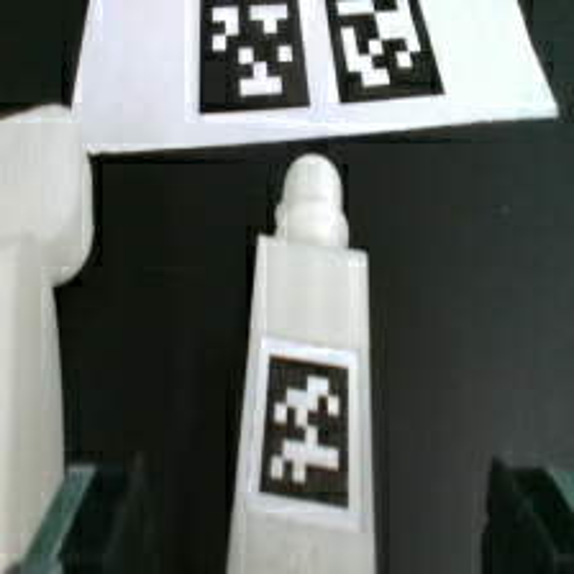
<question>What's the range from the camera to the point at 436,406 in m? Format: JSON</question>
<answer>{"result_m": 0.131}</answer>
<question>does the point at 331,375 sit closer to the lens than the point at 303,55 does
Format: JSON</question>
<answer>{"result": true}</answer>
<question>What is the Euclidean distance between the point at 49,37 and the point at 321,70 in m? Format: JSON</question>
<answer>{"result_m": 0.127}</answer>
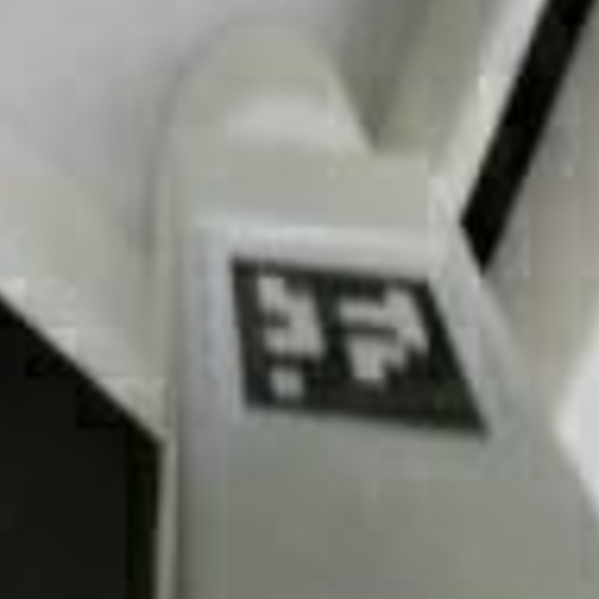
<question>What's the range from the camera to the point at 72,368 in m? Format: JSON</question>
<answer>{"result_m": 0.159}</answer>
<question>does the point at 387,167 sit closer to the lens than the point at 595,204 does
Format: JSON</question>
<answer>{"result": true}</answer>
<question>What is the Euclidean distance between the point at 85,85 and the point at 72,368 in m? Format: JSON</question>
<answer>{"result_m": 0.027}</answer>
